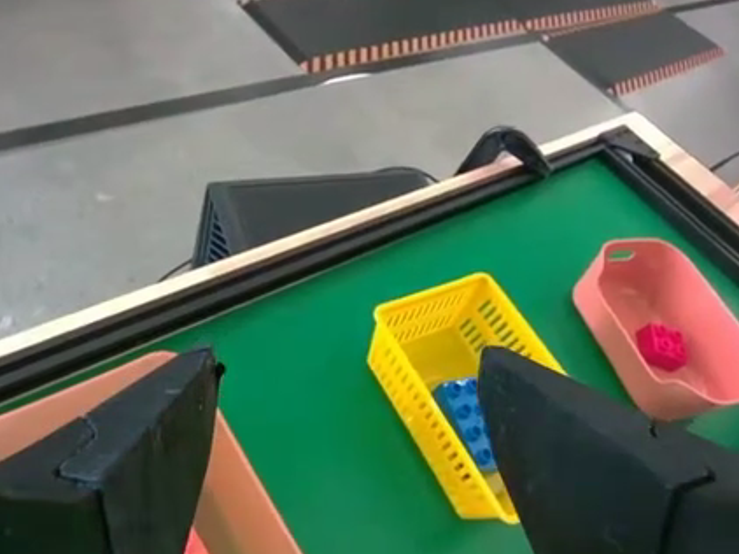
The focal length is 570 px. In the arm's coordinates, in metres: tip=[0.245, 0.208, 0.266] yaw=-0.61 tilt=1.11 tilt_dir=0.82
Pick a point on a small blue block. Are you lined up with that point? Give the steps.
Small blue block: at (456, 395)
Going straight down, the gripper lands: below the picture
Offset right in the picture ≈ 0.170 m
Offset up in the picture ≈ 0.149 m
Picture right, in the arm's axes = (cos(yaw), sin(yaw)) = (cos(-0.61), sin(-0.61)) = (0.820, -0.573)
Picture up, in the arm's axes = (-sin(yaw), cos(yaw)) = (0.573, 0.820)
Move = offset right × picture right + offset up × picture up = 0.170 × (0.820, -0.573) + 0.149 × (0.573, 0.820) = (0.225, 0.025) m
New position = tip + move = (0.245, 0.208) + (0.225, 0.025) = (0.470, 0.233) m
Length of the move = √(0.225² + 0.025²) = 0.226 m
Lined up (within 0.02 m)? 0.226 ≥ 0.02, so no
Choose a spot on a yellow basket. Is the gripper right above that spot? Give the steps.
Yellow basket: at (459, 318)
Going straight down, the gripper lands: below the picture
Offset right in the picture ≈ 0.191 m
Offset up in the picture ≈ 0.226 m
Picture right, in the arm's axes = (cos(yaw), sin(yaw)) = (cos(-0.61), sin(-0.61)) = (0.820, -0.573)
Picture up, in the arm's axes = (-sin(yaw), cos(yaw)) = (0.573, 0.820)
Move = offset right × picture right + offset up × picture up = 0.191 × (0.820, -0.573) + 0.226 × (0.573, 0.820) = (0.286, 0.076) m
New position = tip + move = (0.245, 0.208) + (0.286, 0.076) = (0.531, 0.284) m
Length of the move = √(0.286² + 0.076²) = 0.296 m
Lined up (within 0.02 m)? 0.296 ≥ 0.02, so no
